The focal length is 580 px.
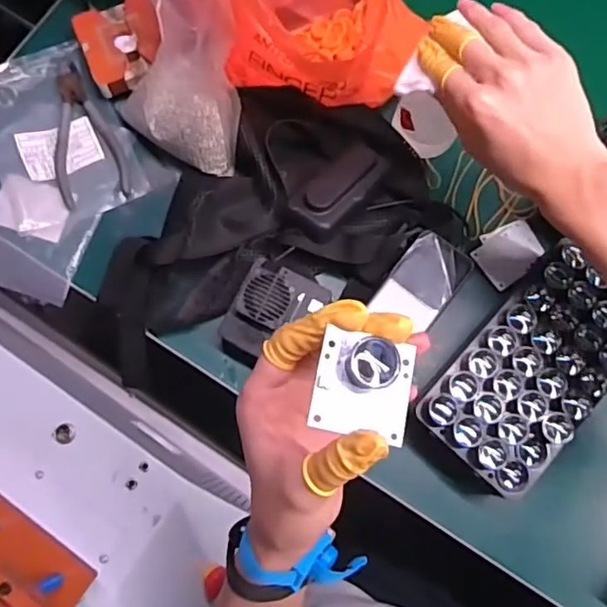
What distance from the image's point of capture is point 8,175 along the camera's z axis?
0.535m

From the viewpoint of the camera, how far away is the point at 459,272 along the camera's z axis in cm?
47.2

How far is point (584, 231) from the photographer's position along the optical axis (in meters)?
0.380

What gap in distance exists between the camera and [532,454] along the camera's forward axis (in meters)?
0.438

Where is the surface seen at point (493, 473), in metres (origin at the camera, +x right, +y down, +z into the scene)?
(0.141, 0.126, 0.433)

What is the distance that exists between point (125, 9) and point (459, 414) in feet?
1.560

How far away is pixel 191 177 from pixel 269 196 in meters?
0.084

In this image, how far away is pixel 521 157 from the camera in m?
0.388

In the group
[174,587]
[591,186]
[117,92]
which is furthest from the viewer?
[117,92]

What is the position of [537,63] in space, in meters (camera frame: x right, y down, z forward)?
(0.151, -0.155, 0.376)

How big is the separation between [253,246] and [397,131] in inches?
6.89

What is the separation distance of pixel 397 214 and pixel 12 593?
0.400m

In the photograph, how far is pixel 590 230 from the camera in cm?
37.8

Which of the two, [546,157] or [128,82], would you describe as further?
[128,82]

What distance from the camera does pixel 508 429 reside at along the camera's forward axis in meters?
0.435

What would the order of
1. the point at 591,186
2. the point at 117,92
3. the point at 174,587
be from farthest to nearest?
1. the point at 117,92
2. the point at 174,587
3. the point at 591,186

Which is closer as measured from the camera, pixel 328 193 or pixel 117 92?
pixel 328 193

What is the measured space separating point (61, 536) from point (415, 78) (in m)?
0.466

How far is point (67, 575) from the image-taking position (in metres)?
0.425

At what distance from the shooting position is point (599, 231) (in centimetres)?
37.5

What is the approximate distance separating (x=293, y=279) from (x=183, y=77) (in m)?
0.196

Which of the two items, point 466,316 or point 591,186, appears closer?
point 591,186

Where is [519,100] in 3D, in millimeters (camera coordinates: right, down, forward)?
(139, -131, 376)
